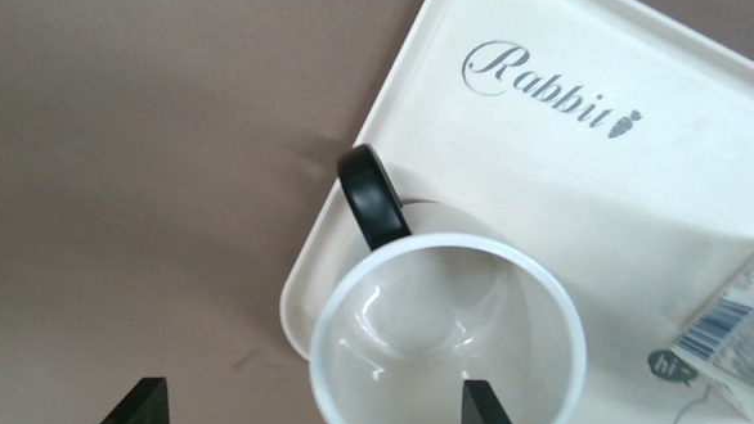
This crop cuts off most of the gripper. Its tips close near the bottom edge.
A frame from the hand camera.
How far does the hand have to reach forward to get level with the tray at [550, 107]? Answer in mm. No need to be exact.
81 millimeters

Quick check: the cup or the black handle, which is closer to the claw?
the black handle

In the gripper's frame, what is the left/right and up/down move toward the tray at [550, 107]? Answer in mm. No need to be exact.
right by 107 millimeters; up by 108 millimeters

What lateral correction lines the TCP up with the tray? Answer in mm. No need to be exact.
right by 107 millimeters

